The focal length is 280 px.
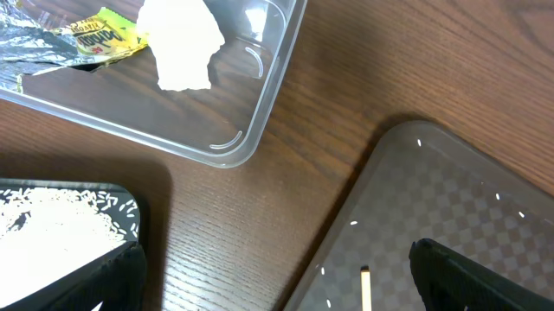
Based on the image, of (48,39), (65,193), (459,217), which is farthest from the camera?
(459,217)

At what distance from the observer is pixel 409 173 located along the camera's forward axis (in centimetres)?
26.8

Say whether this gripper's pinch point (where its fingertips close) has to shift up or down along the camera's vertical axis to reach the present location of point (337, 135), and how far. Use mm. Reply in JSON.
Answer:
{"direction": "up", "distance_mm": 54}

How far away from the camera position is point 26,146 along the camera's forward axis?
238 mm

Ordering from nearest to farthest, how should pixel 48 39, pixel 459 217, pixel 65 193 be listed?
pixel 48 39
pixel 65 193
pixel 459 217

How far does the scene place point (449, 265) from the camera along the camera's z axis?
7.6 centimetres

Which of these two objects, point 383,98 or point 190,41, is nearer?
point 190,41

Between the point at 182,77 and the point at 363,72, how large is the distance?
170 mm

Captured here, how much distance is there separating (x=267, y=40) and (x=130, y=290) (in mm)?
240

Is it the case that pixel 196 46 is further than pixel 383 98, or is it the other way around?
pixel 383 98

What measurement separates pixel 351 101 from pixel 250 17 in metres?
0.126

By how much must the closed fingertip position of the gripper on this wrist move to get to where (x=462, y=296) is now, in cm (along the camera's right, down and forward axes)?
(4.7, 0.2, -2.5)

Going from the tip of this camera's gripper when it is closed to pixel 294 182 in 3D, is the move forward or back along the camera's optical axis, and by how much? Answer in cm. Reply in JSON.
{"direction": "forward", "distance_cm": 16.4}

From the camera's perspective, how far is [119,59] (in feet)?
0.756

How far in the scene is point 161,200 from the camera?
0.808 ft

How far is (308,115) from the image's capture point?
26.6 centimetres

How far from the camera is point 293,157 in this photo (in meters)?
0.261

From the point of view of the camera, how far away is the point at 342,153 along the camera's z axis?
0.266m

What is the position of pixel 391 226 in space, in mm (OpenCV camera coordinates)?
(105, 66, 262)

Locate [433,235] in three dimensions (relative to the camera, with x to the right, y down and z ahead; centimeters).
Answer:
(14.6, 7.5, 26.5)

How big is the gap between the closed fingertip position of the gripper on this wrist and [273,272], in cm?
17.0

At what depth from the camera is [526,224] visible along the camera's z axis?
275 millimetres

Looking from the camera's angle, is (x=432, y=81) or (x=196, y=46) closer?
(x=196, y=46)

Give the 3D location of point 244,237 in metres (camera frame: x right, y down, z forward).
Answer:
(-0.031, 0.072, 0.250)

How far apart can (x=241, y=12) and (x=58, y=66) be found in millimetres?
158

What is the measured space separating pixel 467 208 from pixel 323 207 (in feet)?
0.469

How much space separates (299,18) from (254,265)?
237 millimetres
